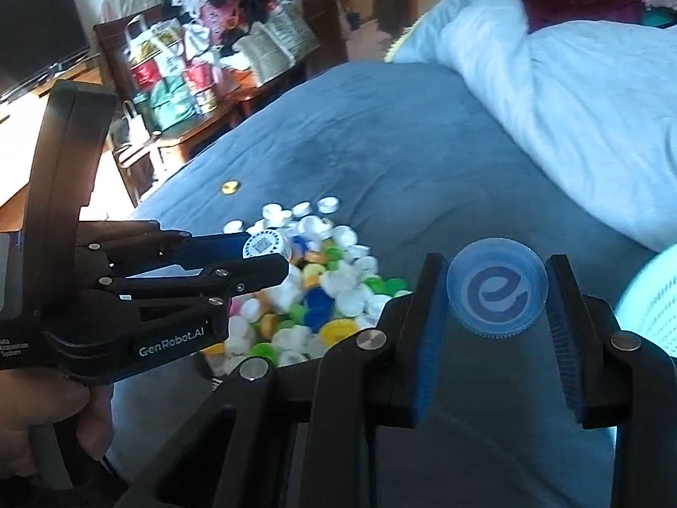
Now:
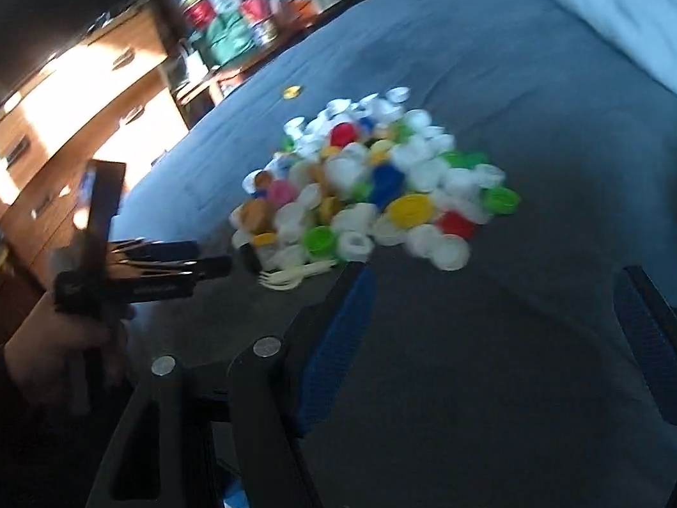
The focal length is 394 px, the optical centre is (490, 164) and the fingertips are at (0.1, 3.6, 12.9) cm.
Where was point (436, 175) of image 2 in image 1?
[361, 301]
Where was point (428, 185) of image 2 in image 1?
[354, 311]
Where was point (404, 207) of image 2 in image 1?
[333, 330]
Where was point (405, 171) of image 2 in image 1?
[334, 296]
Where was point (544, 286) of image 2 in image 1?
[459, 406]
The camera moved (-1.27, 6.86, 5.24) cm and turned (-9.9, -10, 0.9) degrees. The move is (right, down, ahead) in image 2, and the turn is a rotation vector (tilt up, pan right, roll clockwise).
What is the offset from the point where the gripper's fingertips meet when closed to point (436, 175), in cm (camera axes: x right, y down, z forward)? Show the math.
Same point in image 1: (361, 301)
Lens distortion: too large to triangulate
Estimated depth ~ 37.3 cm
Right of the camera = (x - centre x) * depth / focal length = (436 - 490) * 37.3 / 394 = -5.1 cm
Down from the camera = (y - centre y) * depth / focal length = (175 - 164) * 37.3 / 394 = 1.0 cm
Offset = (right, down, depth) - fingertips = (-5.1, 1.0, 37.3) - (0.1, 3.6, 12.9) = (-5.2, -2.6, 24.4) cm
Would the fingertips close on that exact spot? no
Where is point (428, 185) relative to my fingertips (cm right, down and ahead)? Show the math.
Same point in image 1: (354, 311)
Lens distortion: too large to triangulate
Estimated depth ~ 36.4 cm
Right of the camera = (x - centre x) * depth / focal length = (428 - 490) * 36.4 / 394 = -5.7 cm
Down from the camera = (y - centre y) * depth / focal length = (185 - 164) * 36.4 / 394 = 1.9 cm
Offset = (right, down, depth) - fingertips = (-5.7, 1.9, 36.4) - (0.1, 3.6, 12.9) = (-5.8, -1.7, 23.5) cm
Would the fingertips close on that exact spot? no
